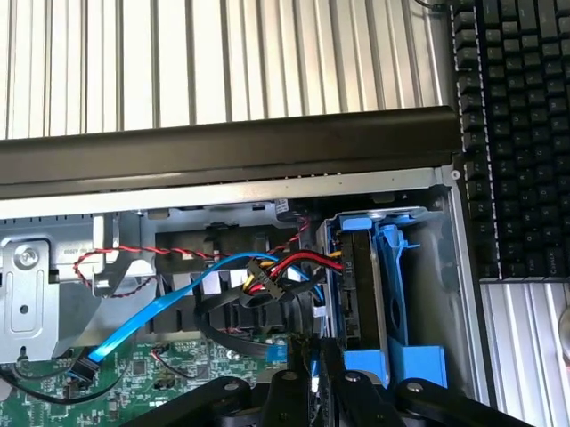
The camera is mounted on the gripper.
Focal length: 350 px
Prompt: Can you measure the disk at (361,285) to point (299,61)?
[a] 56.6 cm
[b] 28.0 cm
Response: b

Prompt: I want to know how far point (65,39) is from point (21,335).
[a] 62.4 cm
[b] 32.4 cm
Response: b

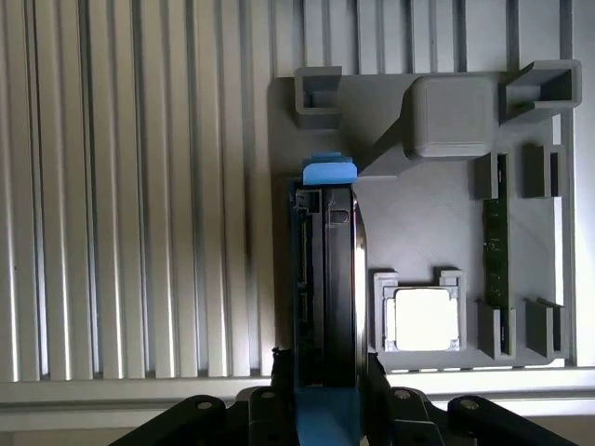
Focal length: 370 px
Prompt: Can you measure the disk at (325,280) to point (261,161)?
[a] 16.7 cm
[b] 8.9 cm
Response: a

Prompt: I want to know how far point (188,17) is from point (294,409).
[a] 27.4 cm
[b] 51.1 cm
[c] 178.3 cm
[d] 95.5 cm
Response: a

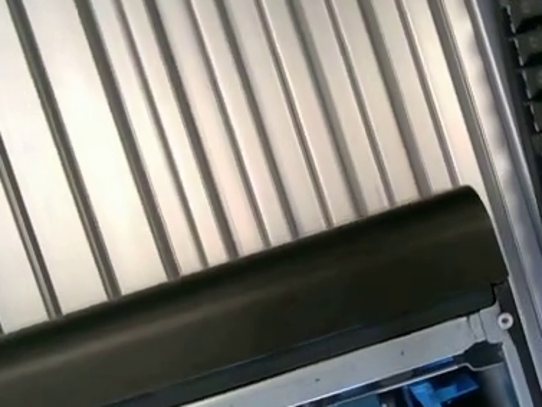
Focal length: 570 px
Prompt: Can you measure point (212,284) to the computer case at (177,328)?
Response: 1.8 cm.

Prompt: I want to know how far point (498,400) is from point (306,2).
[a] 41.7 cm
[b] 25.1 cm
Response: b

